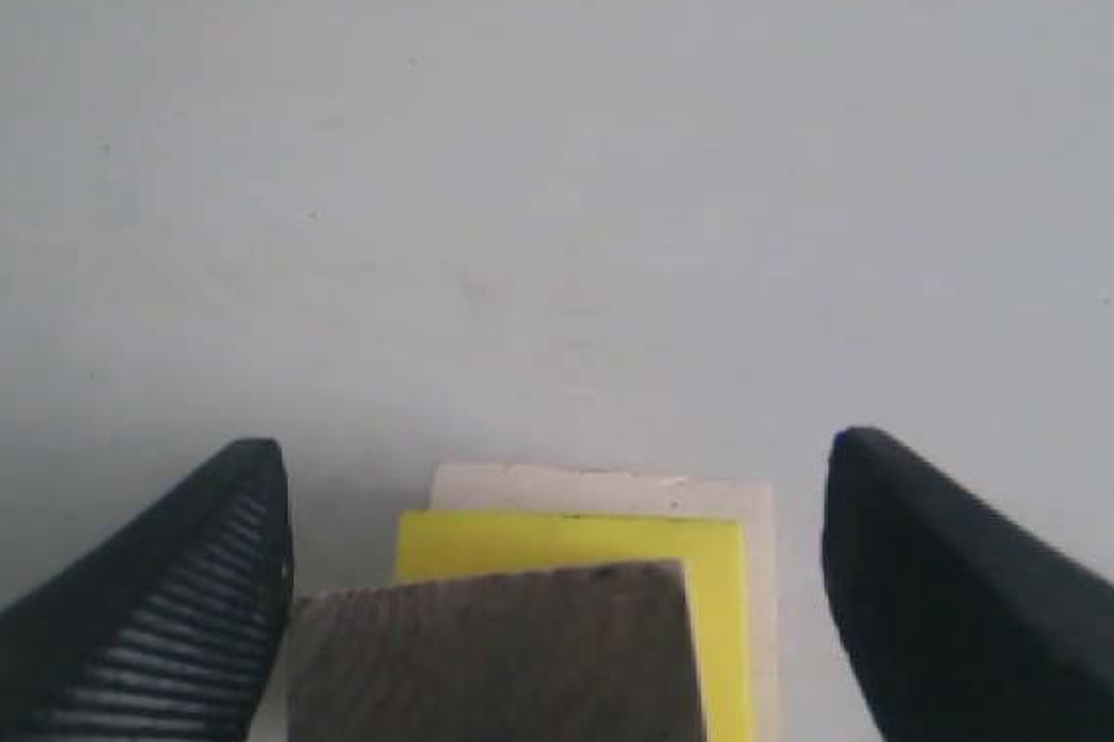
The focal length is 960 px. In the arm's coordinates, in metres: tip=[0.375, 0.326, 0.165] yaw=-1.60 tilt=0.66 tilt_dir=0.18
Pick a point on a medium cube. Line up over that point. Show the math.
Medium cube: pixel (490, 656)
Going straight down, the gripper lands at: (592, 511)
Offset right in the image ≈ -0.007 m
Offset up in the image ≈ -0.016 m
Image right, in the arm's axes = (cos(yaw), sin(yaw)) = (cos(-1.60), sin(-1.60)) = (-0.029, -1.000)
Image up, in the arm's axes = (-sin(yaw), cos(yaw)) = (1.000, -0.029)
Move = offset right · image right + offset up · image up = -0.007 · (-0.029, -1.000) + (-0.016) · (1.000, -0.029) = (-0.016, 0.007) m
Target = tip + move = (0.375, 0.326) + (-0.016, 0.007) = (0.359, 0.333) m
Distance to move = √((-0.016)² + 0.007²) = 0.017 m
Lined up before moving (within 0.02 m)? 0.017 < 0.02, so yes
